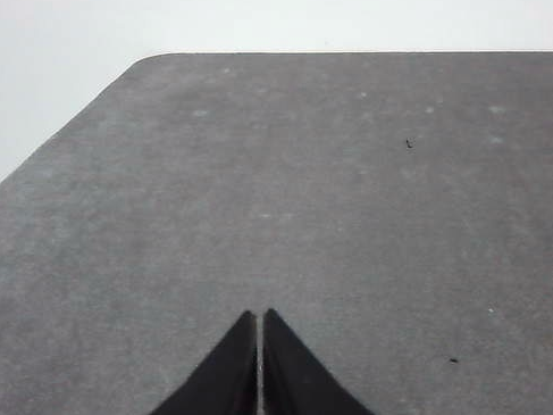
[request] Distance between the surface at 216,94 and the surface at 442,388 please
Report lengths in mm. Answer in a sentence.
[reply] A string stretched from the surface at 216,94 to the surface at 442,388 would measure 431 millimeters.
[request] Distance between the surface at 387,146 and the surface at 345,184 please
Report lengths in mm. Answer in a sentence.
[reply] A string stretched from the surface at 387,146 to the surface at 345,184 would measure 78 millimeters.
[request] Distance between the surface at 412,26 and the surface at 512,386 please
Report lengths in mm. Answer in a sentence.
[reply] A string stretched from the surface at 412,26 to the surface at 512,386 would measure 528 millimeters.
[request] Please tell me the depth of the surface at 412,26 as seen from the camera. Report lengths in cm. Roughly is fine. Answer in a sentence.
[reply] Seen from the camera, the surface at 412,26 lies at a depth of 67 centimeters.
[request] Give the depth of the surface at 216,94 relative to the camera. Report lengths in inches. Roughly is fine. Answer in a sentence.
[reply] The surface at 216,94 sits 23 inches from the camera.
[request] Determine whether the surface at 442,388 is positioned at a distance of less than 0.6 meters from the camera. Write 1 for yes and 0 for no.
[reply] 1
